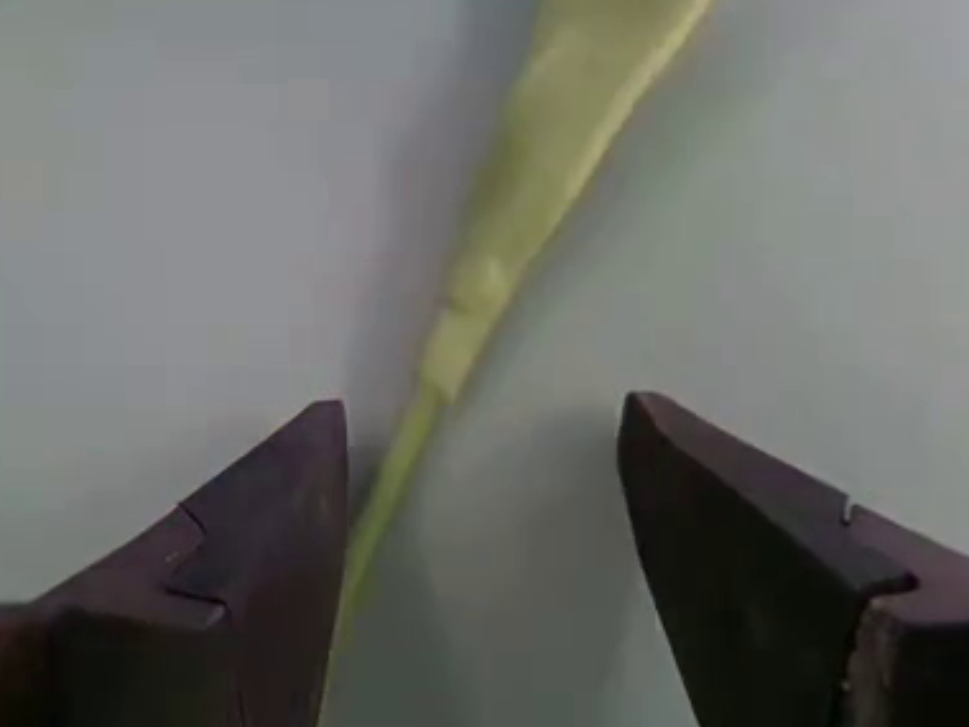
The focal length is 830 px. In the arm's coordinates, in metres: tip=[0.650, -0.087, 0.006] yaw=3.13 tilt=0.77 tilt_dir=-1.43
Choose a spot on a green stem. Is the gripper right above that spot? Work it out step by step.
Green stem: at (462, 320)
Where the gripper would land: (507, 434)
Error right in the picture: about -0.004 m
Error up in the picture: about 0.013 m
Picture right, in the arm's axes = (cos(yaw), sin(yaw)) = (cos(3.13), sin(3.13)) = (-1.000, 0.012)
Picture up, in the arm's axes = (-sin(yaw), cos(yaw)) = (-0.012, -1.000)
Move = error right * picture right + error up * picture up = -0.004 * (-1.000, 0.012) + 0.013 * (-0.012, -1.000) = (0.004, -0.013) m
Goal = tip + move = (0.650, -0.087) + (0.004, -0.013) = (0.654, -0.100) m
Length of the move = sqrt(0.004^2 + (-0.013)^2) = 0.014 m
Lined up (within 0.02 m)? 0.014 < 0.02, so yes
